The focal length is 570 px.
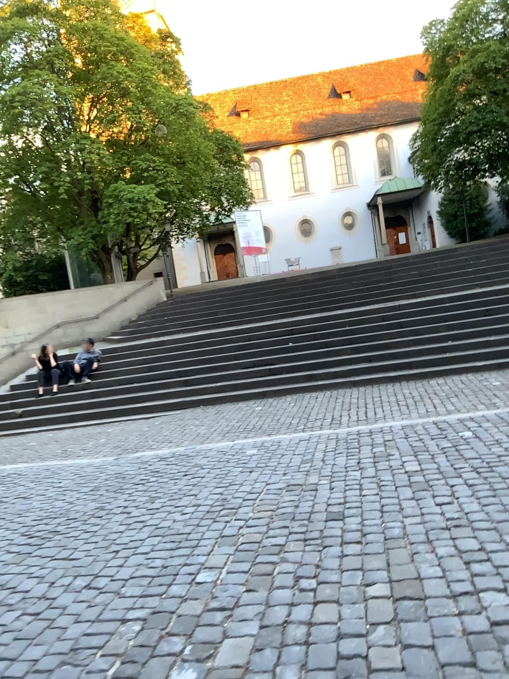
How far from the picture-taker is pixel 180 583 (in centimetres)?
312

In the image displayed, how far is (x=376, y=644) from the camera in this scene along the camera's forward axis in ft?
7.49

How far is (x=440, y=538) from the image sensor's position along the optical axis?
3184mm

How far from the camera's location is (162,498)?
4828 millimetres

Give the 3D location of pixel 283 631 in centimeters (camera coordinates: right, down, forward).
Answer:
(13, 131, 249)

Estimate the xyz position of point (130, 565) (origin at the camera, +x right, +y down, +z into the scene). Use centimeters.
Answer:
(-76, 143, 349)

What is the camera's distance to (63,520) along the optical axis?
185 inches

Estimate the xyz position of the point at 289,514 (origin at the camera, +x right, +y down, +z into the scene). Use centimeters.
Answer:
(25, 127, 396)

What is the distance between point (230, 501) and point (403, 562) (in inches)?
70.6

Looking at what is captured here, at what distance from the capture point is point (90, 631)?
2.77 meters

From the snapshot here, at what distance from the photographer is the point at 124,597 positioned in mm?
3070

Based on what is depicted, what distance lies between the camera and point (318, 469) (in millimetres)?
4996

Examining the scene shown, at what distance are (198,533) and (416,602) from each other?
172 centimetres

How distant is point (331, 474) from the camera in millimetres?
4773
